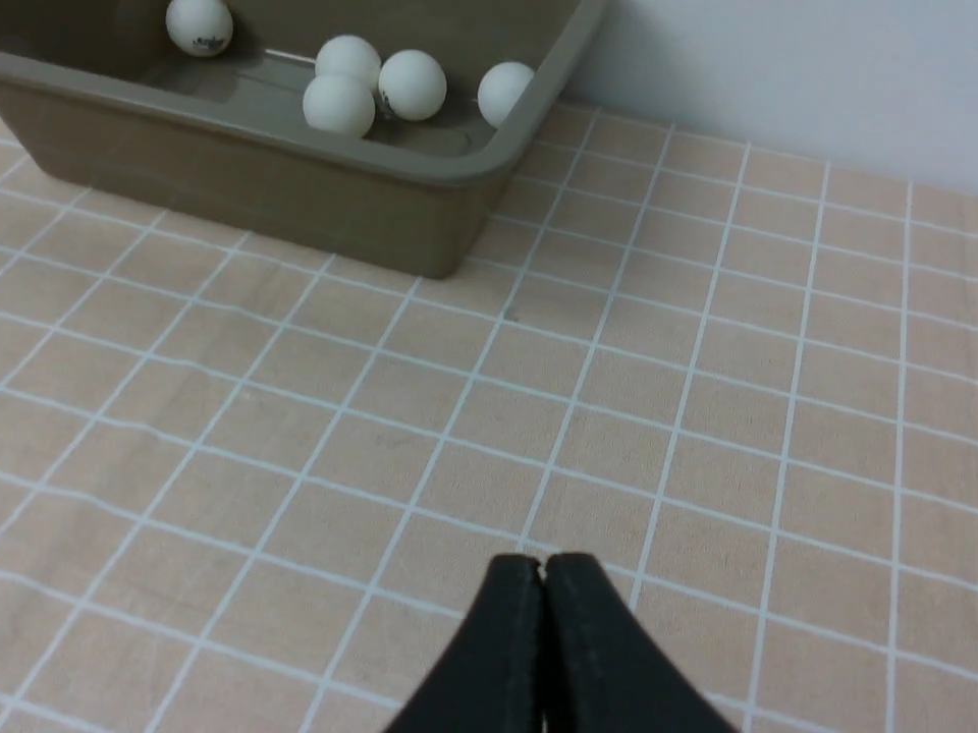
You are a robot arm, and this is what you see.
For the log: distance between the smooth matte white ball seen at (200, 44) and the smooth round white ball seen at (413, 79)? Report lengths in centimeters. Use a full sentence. The smooth round white ball seen at (413, 79) lies at a distance from the smooth matte white ball seen at (200, 44) of about 15.4 centimeters.
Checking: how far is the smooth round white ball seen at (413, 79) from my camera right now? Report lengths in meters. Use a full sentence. The smooth round white ball seen at (413, 79) lies at roughly 0.539 meters from the camera.
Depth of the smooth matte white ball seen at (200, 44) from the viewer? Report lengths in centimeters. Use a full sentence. In camera coordinates, the smooth matte white ball seen at (200, 44) has a depth of 58.9 centimeters.
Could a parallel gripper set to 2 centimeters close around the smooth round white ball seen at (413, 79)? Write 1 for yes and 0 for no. 0
